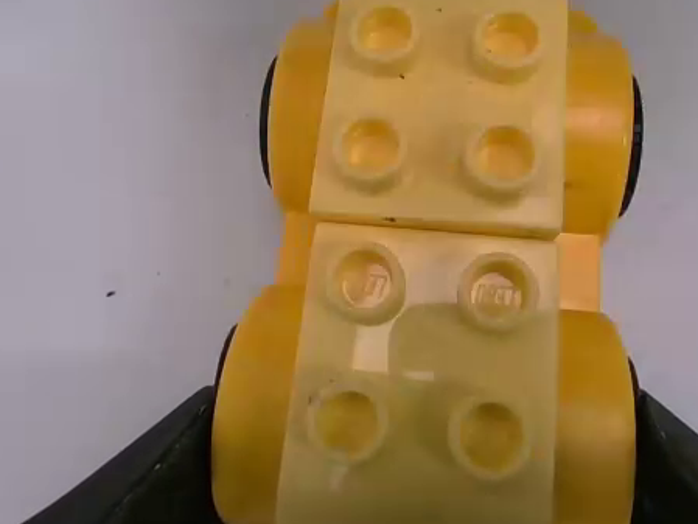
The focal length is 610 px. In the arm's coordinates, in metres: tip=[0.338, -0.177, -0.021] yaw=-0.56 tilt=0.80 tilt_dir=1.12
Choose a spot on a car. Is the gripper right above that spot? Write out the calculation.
Car: at (437, 182)
Spot straight below the gripper: (414, 423)
Error right in the image ≈ 0.006 m
Error up in the image ≈ 0.028 m
Image right, in the arm's axes = (cos(yaw), sin(yaw)) = (cos(-0.56), sin(-0.56)) = (0.847, -0.531)
Image up, in the arm's axes = (-sin(yaw), cos(yaw)) = (0.531, 0.847)
Move = error right × image right + error up × image up = 0.006 × (0.847, -0.531) + 0.028 × (0.531, 0.847) = (0.020, 0.021) m
Target = tip + move = (0.338, -0.177) + (0.020, 0.021) = (0.358, -0.156) m
Distance to move = √(0.020² + 0.021²) = 0.029 m
Lined up (within 0.02 m)? 0.029 ≥ 0.02, so no
